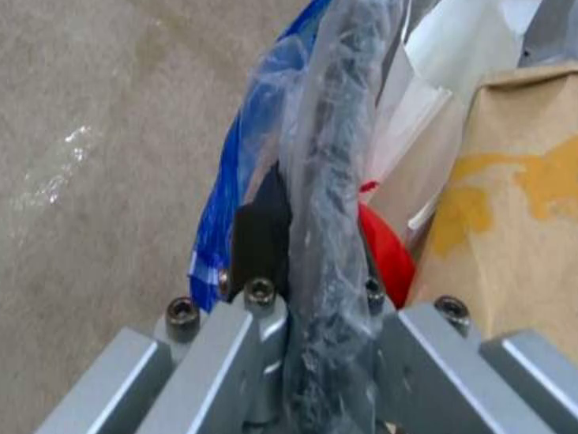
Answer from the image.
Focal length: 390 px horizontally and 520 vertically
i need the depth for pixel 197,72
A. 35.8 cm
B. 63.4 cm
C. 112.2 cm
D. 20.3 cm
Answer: B.
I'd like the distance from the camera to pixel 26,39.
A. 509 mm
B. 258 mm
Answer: A.
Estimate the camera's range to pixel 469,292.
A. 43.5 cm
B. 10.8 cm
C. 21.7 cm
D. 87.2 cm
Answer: B.
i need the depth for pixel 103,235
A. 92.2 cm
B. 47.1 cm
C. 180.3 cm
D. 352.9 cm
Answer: B.
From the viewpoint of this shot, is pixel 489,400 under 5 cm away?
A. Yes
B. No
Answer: B.
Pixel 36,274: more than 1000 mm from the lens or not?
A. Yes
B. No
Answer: B.
